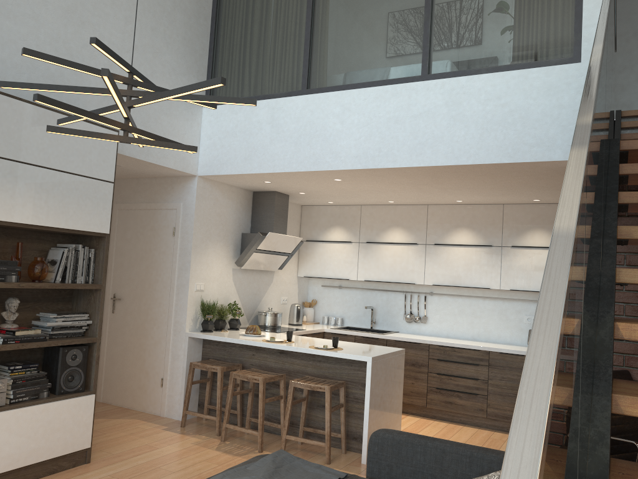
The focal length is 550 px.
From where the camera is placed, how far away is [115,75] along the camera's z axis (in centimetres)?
231

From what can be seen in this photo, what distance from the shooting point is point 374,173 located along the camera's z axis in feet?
15.8

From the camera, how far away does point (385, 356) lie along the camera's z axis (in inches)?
187

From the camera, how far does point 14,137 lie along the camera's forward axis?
349cm

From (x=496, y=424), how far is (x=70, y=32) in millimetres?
5337

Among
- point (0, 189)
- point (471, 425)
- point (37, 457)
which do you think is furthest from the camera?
point (471, 425)

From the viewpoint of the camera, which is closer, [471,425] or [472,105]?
[472,105]

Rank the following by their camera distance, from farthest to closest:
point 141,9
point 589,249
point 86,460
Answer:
point 141,9 → point 86,460 → point 589,249

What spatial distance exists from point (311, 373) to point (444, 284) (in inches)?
84.9

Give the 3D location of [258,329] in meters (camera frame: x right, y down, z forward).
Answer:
(-0.60, 0.90, 5.50)

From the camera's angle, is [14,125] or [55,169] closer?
[14,125]

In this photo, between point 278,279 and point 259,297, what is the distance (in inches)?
17.4

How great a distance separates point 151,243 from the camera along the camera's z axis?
5735 mm

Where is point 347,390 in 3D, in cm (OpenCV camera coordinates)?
(25, 131, 479)

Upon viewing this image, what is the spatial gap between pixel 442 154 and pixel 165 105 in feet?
8.46

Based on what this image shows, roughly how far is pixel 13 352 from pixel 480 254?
462 cm

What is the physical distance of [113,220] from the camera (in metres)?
6.03

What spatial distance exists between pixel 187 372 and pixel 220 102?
367 cm

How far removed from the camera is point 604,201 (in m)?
2.12

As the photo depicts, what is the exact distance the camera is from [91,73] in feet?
7.36

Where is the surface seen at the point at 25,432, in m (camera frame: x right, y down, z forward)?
(-1.91, 1.26, 3.60)

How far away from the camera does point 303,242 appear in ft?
23.9
